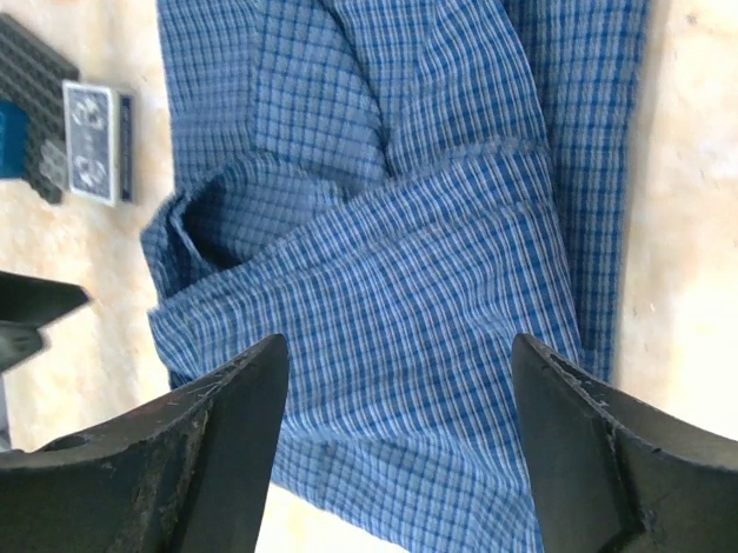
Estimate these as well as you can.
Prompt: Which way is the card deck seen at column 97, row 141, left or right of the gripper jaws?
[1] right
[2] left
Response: 2

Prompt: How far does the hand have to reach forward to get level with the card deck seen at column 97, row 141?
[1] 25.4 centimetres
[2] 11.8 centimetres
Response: 1

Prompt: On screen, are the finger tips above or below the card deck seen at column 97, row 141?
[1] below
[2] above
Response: 1

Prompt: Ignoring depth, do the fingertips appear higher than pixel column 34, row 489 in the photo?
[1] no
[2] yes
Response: 2

